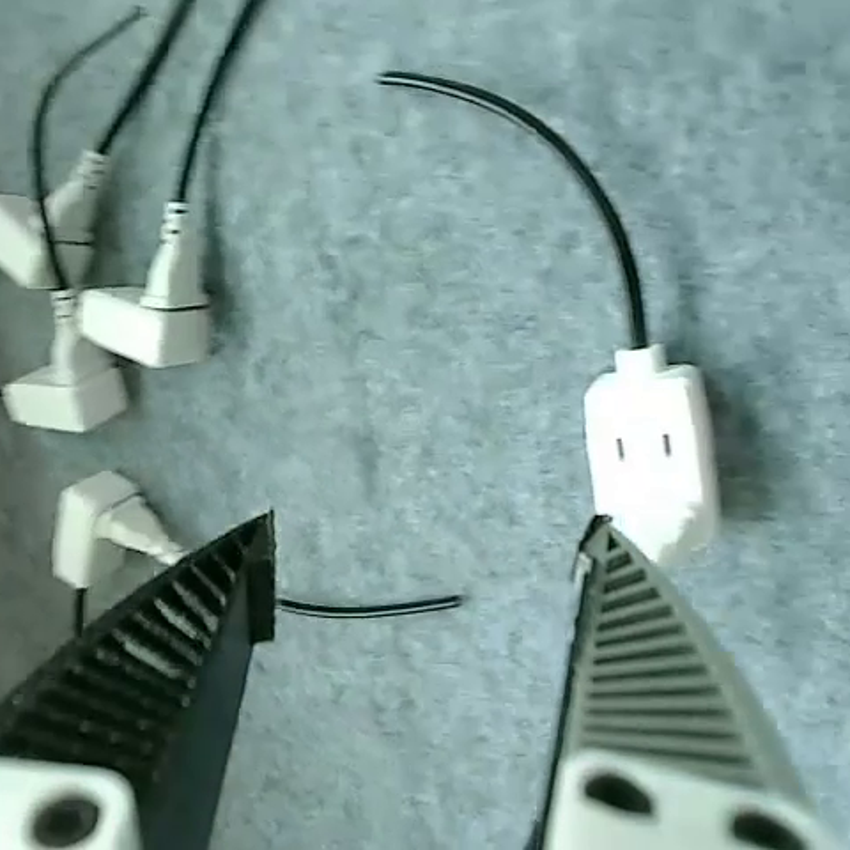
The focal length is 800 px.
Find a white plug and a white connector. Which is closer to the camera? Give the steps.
White plug: at (650, 443), depth ≈ 22.0 cm
White connector: at (71, 394), depth ≈ 33.1 cm
Comparison: 22.0 < 33.1
Closer: white plug
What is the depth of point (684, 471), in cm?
21.7
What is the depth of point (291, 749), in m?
0.36
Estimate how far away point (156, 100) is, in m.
0.31
